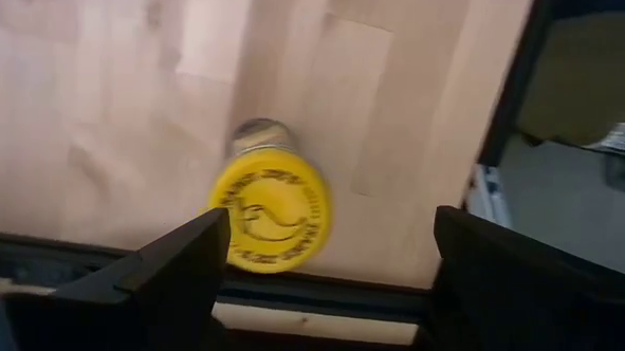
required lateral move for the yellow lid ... left
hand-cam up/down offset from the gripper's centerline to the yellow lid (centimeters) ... up: 0.3
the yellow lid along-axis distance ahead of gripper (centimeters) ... 1.9
